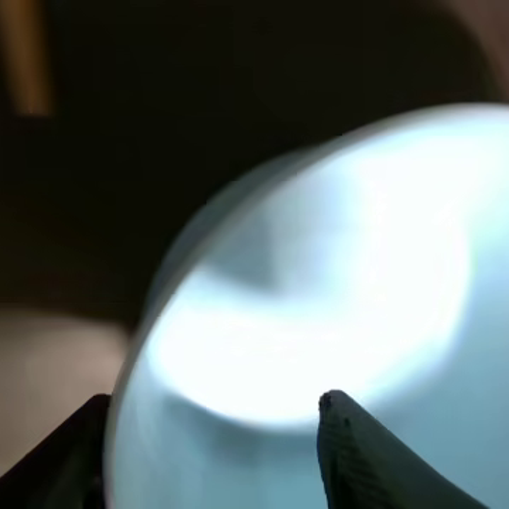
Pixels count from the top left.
Is the white bowl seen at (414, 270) less than 0.18 m away from the gripper tips or not?
Yes

